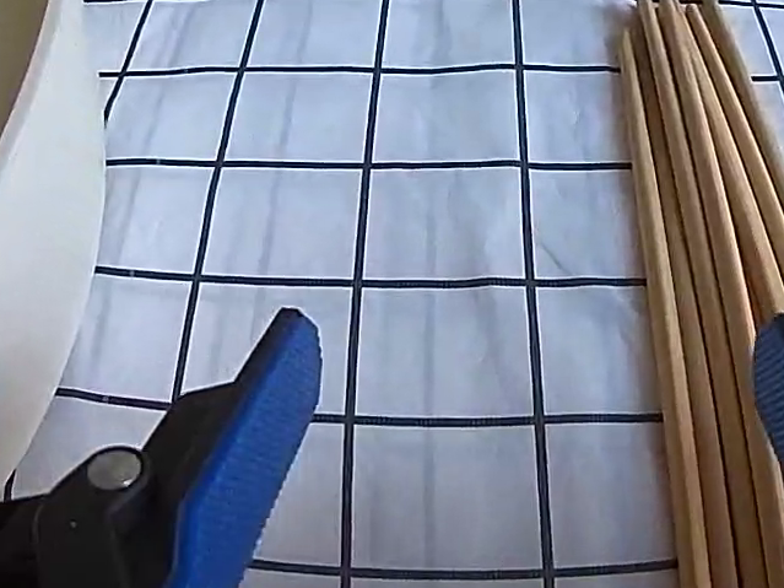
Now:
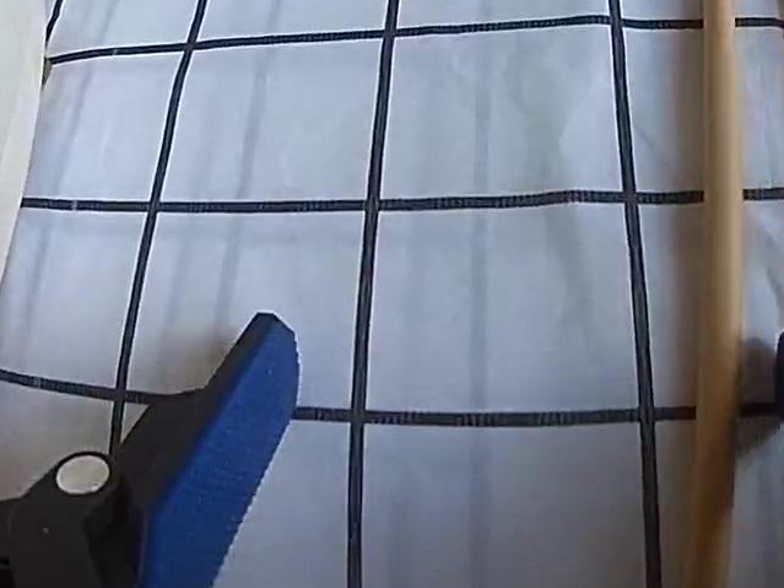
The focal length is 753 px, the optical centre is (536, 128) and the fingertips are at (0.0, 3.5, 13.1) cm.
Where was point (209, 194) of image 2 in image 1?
[238, 271]
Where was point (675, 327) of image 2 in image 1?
[562, 370]
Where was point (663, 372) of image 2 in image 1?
[552, 401]
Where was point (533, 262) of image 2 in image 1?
[465, 324]
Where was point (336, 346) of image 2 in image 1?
[334, 376]
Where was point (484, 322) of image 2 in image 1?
[432, 362]
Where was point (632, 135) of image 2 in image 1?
[533, 243]
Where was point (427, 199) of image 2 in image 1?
[395, 280]
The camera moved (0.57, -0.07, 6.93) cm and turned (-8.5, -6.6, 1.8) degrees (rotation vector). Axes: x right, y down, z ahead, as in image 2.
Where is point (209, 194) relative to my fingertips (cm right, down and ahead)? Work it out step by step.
Match in image 1: (238, 271)
Lens distortion: large, but it mostly cancels out here
Corrected for the turn = (238, 271) rotated by (8.5, 6.6, -1.8) degrees = (341, 162)
Parallax in x = 341 - 209 = 132 px
Pixels from centre = 341 - 536 = -195 px
Depth = (focal length * move right - pixels from centre * move ahead) / parallax = (753 * 0.57 - (-195) * 6.93) / 132 = (429.21 - (-1351.35)) / 132 = 1780.56 / 132 = 13.5 cm
Right of the camera ≈ -6.3 cm
Down from the camera ≈ 1.3 cm
From the fingertips = (right, down, depth) - fingertips = (-6.3, 1.3, 13.5) - (0.0, 3.5, 13.1) = (-6.3, -2.2, 0.4) cm
Between the fingers? no
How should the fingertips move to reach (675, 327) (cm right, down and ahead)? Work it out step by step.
Match in image 1: (562, 370)
Lens distortion: small
Corrected for the turn = (562, 370) rotated by (8.5, 6.6, -1.8) degrees = (653, 251)
Parallax in y = 251 - 327 = -76 px
Pixels from centre = 251 - 128 = 123 px
Depth = (focal length * move down - pixels from centre * move ahead) / parallax = (753 * (-0.07) - 123 * 6.93) / (-76) = (-52.71 - 852.39) / (-76) = -905.1 / (-76) = 11.9 cm
Right of the camera ≈ 2.3 cm
Down from the camera ≈ 3.3 cm
From the fingertips = (right, down, depth) - fingertips = (2.3, 3.3, 11.9) - (0.0, 3.5, 13.1) = (2.3, -0.2, -1.2) cm
Between the fingers? maybe
